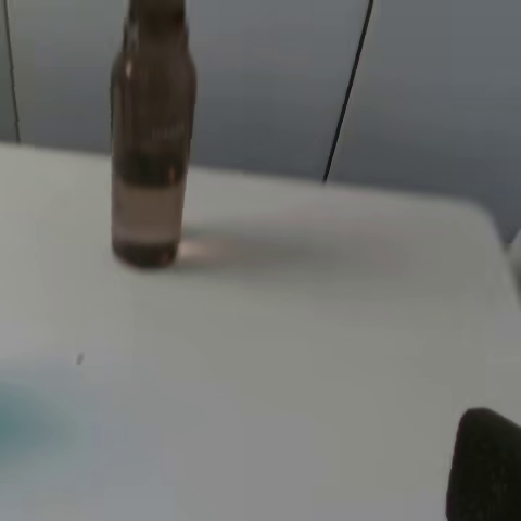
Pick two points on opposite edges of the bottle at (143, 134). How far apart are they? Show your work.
Physical size ≈ 6.3 cm
Endpoints: (111, 134), (191, 134)
Size in pixels = 191 - 111 = 80 px
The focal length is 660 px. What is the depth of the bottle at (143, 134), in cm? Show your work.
Depth = focal length * physical size / size in pixels = 660 * 6.3 / 80 = 52.0 cm
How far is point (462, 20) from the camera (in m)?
0.727
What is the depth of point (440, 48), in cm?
74.9
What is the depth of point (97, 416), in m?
0.462
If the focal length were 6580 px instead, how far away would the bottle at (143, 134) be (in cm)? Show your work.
Depth = focal length * physical size / size in pixels = 6580 * 6.3 / 80 = 518.2 cm
